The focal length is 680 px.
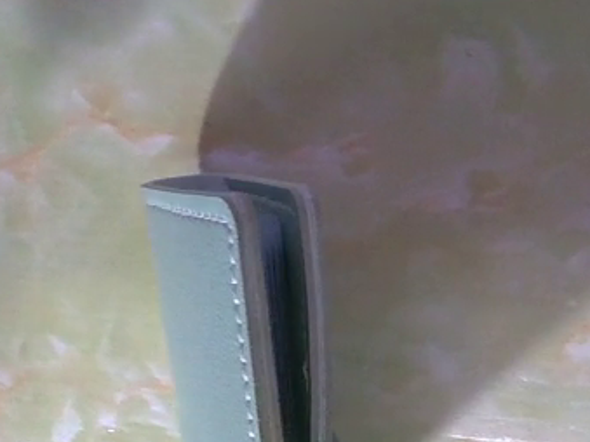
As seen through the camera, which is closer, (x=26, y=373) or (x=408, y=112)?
(x=408, y=112)

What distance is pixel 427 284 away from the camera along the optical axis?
153 millimetres

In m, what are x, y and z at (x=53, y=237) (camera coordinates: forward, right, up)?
(0.186, -0.064, -0.005)

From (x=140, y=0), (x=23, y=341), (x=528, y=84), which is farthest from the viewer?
(x=23, y=341)

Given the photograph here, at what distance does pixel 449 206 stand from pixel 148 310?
83 mm

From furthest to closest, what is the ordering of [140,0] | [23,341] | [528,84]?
[23,341]
[140,0]
[528,84]

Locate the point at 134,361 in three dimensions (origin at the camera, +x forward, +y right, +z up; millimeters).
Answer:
(184, -42, -37)

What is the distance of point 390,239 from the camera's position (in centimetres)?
15.5

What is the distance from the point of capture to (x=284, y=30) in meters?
0.156

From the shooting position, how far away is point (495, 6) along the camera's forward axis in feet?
0.458

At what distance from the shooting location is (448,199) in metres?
0.149

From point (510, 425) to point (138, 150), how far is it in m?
0.112

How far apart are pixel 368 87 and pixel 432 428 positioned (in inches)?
3.20

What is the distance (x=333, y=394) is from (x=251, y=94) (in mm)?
75

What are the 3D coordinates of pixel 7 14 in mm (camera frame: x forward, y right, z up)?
(180, -73, 53)

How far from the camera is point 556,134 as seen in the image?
0.139 meters

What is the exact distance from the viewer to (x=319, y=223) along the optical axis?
0.160m

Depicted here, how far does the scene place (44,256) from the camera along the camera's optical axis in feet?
0.617

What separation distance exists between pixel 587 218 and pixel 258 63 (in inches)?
3.20

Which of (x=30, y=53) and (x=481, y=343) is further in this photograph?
(x=30, y=53)

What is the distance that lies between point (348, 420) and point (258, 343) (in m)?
0.066

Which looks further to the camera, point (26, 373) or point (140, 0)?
point (26, 373)

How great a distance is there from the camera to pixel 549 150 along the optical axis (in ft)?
0.460
